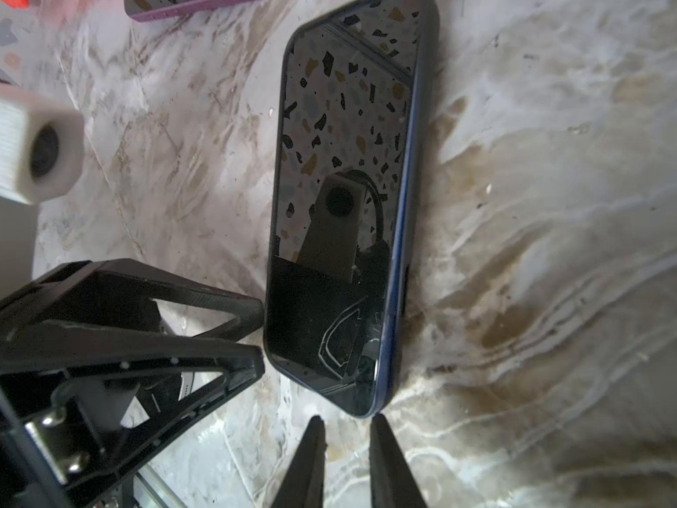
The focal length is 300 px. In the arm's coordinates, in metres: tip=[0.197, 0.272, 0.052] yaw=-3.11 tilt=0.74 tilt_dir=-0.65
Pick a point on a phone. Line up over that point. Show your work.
Phone: at (361, 56)
Going straight down, the gripper lands at: (382, 399)
Error right in the image ~ -0.006 m
Error up in the image ~ 0.121 m
Image right, in the arm's axes = (cos(yaw), sin(yaw)) = (cos(-3.11), sin(-3.11)) = (-1.000, -0.032)
Image up, in the arm's axes = (-sin(yaw), cos(yaw)) = (0.032, -1.000)
Move = error right * image right + error up * image up = -0.006 * (-1.000, -0.032) + 0.121 * (0.032, -1.000) = (0.010, -0.121) m
New position = tip + move = (0.197, 0.272) + (0.010, -0.121) = (0.207, 0.151) m
Distance to move = sqrt(0.010**2 + (-0.121)**2) = 0.121 m
Already lined up (within 0.02 m)? 0.121 >= 0.02, so no
